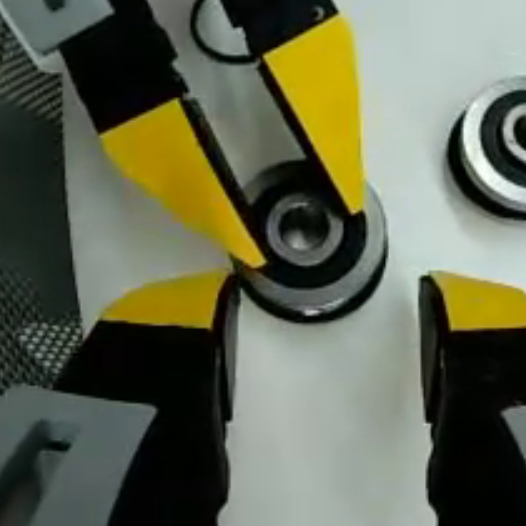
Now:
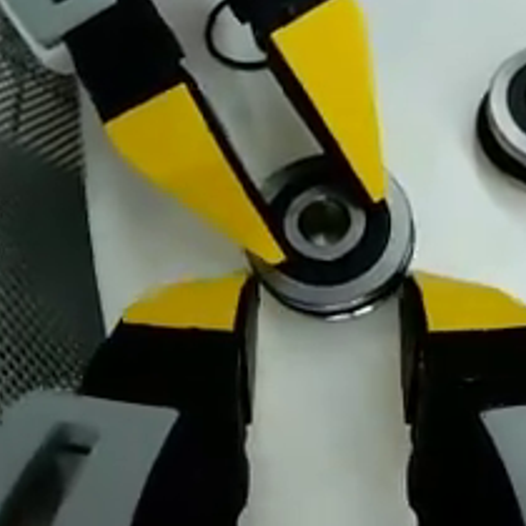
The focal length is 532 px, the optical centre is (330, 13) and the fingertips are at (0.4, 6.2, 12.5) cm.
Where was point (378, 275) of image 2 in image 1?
[353, 281]
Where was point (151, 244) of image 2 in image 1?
[134, 238]
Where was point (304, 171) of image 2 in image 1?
[287, 174]
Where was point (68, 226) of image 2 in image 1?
[44, 183]
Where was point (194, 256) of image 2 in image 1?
[175, 253]
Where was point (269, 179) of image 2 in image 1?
[253, 180]
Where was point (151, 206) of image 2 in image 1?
[136, 204]
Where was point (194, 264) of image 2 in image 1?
[175, 261]
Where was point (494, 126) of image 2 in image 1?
[464, 156]
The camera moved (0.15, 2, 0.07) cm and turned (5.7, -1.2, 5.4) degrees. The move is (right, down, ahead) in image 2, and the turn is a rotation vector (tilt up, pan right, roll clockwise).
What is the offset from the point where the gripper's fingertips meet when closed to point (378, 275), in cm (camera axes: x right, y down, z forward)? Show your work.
In image 1: (353, 281)
Lens distortion: too large to triangulate
Depth: about 11.5 cm
Right of the camera: about 1.1 cm
Down from the camera: about 6.2 cm
Offset = (right, down, depth) - fingertips = (1.1, 6.2, 11.5) - (0.4, 6.2, 12.5) = (0.7, 0.0, -1.0) cm
Is that point where the fingertips would close? yes
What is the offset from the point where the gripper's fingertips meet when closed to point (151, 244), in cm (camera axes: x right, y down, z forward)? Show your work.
In image 1: (134, 238)
Lens distortion: large, but it has little effect on this depth
With the camera's turn undone = (134, 238) rotated by (-5.7, 1.2, -5.4) degrees = (162, 319)
Shift in y = 319 - 244 = 75 px
Pixels from centre = 319 - 13 = 306 px
Depth = (focal length * move down - pixels from centre * move ahead) / shift = (532 * 2 - 306 * 0.07) / 75 = (1064 - 21.42) / 75 = 1042.58 / 75 = 13.9 cm
Right of the camera: about -5.2 cm
Down from the camera: about 6.8 cm
Offset = (right, down, depth) - fingertips = (-5.2, 6.8, 13.9) - (0.4, 6.2, 12.5) = (-5.6, 0.6, 1.4) cm
Is that point where the fingertips would close? no
